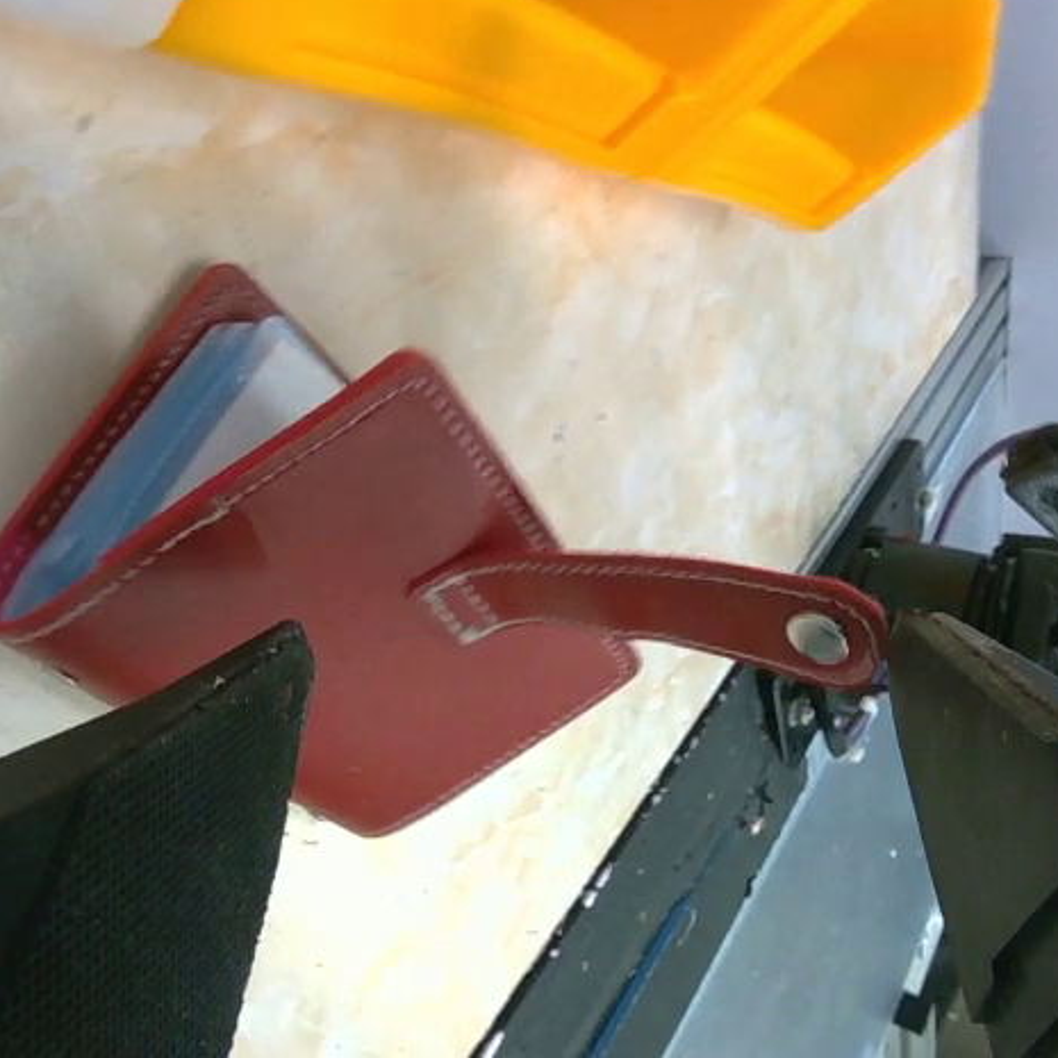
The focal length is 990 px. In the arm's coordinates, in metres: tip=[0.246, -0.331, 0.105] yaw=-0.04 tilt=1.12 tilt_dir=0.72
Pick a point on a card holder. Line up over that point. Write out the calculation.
Card holder: pixel (360, 529)
Spot straight below the gripper: (412, 595)
Error right in the picture ≈ -0.012 m
Error up in the picture ≈ 0.014 m
Picture right, in the arm's axes = (cos(yaw), sin(yaw)) = (cos(-0.04), sin(-0.04)) = (0.999, -0.040)
Picture up, in the arm's axes = (-sin(yaw), cos(yaw)) = (0.040, 0.999)
Move = error right × picture right + error up × picture up = -0.012 × (0.999, -0.040) + 0.014 × (0.040, 0.999) = (-0.011, 0.014) m
New position = tip + move = (0.246, -0.331) + (-0.011, 0.014) = (0.235, -0.317) m
Length of the move = √((-0.011)² + 0.014²) = 0.018 m
Lined up before the move (within 0.02 m)? 0.018 < 0.02, so yes
